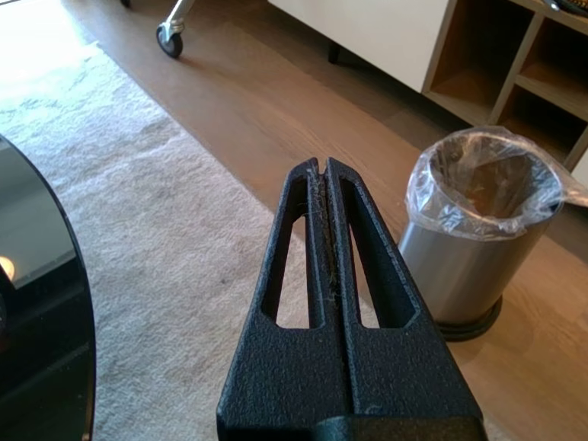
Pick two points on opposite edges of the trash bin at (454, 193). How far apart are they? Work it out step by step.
Actual span ≈ 22.1 cm
Edge pixels: (419, 157), (521, 262)
Apparent span = √((521 - 419)² + (262 - 157)²) = 146 px
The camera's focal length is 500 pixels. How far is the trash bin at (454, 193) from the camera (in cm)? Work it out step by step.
Depth = focal length · actual span / apparent span = 500 · 22.1 / 146 = 75.7 cm
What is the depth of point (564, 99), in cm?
95.3
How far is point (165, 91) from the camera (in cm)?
137.9
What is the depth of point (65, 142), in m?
1.215
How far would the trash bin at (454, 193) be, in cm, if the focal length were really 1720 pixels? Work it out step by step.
Depth = focal length · actual span / apparent span = 1720 · 22.1 / 146 = 260.4 cm
